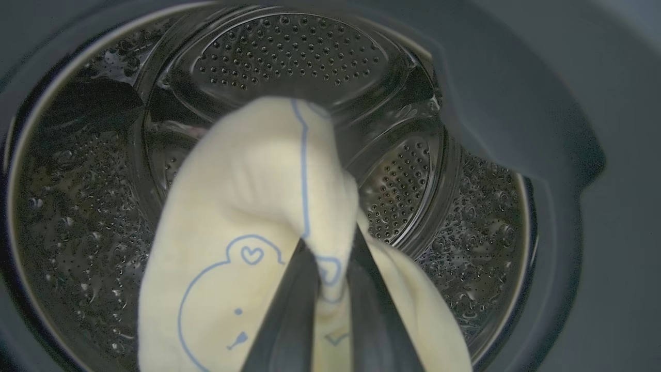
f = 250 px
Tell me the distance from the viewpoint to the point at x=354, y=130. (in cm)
38.7 cm
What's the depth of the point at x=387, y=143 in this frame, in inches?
16.0 in
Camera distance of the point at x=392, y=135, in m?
0.400 m
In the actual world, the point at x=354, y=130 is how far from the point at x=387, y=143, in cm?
6.0 cm
